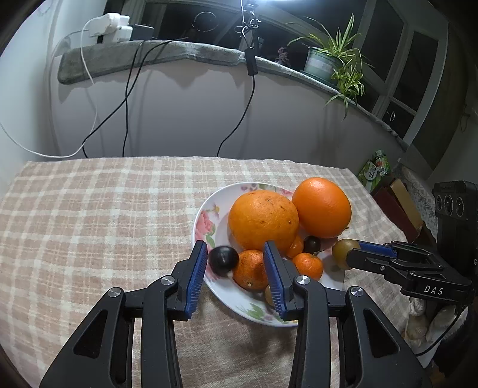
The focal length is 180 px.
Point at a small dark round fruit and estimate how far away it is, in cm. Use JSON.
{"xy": [223, 258], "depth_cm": 14.6}
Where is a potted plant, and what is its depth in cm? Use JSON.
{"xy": [336, 64], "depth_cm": 39.2}
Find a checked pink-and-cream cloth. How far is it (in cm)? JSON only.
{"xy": [85, 226], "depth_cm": 16.2}
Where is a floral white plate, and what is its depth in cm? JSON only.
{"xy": [209, 226], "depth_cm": 18.6}
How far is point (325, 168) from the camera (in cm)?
43.4
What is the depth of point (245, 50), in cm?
31.2
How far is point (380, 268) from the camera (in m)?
0.117
